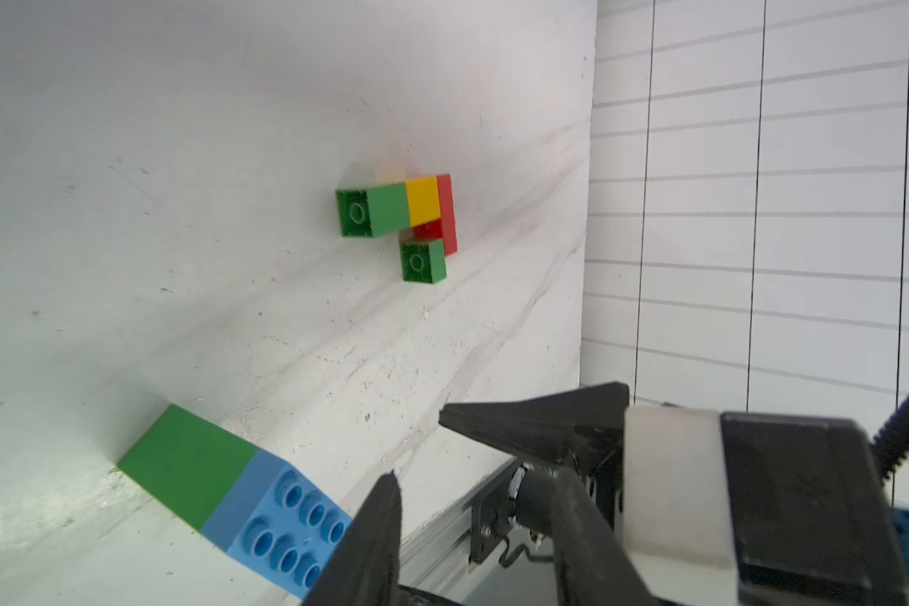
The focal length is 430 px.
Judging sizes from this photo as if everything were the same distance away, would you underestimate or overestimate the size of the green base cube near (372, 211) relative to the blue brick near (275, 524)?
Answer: underestimate
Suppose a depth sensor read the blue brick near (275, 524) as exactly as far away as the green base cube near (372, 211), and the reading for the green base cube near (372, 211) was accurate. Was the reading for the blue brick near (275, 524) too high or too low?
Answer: too high
